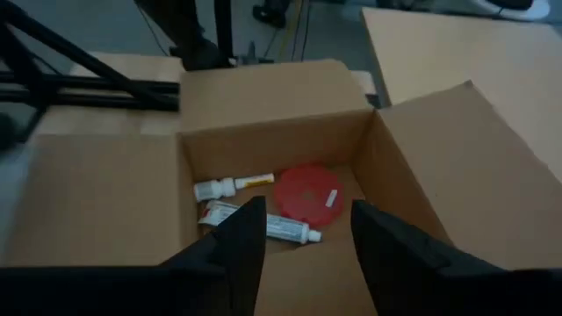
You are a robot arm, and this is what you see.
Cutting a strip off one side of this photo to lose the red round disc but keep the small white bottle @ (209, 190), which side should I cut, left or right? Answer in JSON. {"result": "right"}
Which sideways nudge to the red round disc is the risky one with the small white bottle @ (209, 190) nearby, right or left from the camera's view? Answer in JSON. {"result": "left"}
